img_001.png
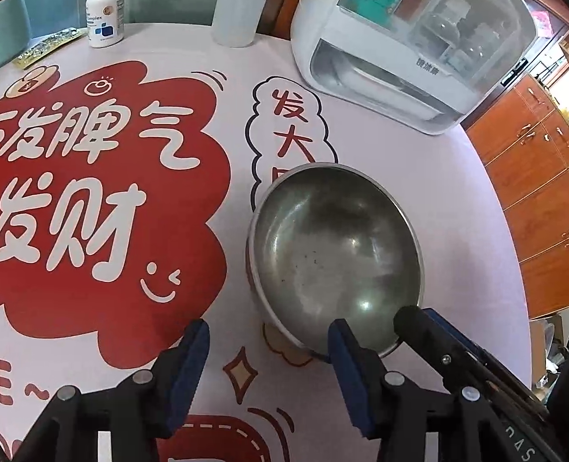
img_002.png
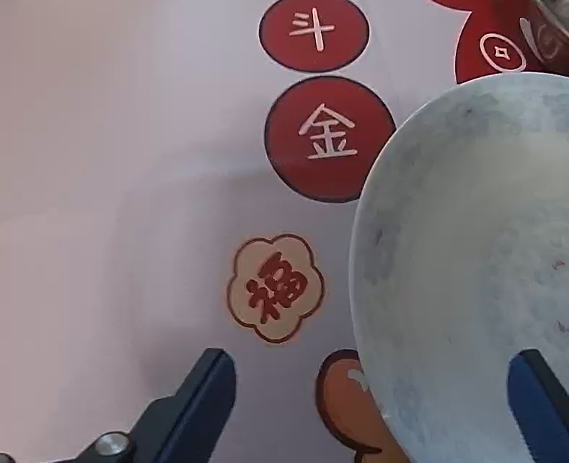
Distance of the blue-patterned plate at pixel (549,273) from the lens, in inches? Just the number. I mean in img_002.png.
5.8

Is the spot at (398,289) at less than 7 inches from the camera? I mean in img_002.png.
Yes.

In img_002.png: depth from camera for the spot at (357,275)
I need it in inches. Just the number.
5.1

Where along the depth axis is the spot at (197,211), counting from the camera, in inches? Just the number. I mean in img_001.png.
7.3

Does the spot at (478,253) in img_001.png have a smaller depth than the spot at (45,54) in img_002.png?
No.

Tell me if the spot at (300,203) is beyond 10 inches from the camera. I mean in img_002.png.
No.

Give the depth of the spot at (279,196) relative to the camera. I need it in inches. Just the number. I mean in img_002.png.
6.9

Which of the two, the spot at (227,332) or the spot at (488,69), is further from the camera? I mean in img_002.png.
spot at (488,69)

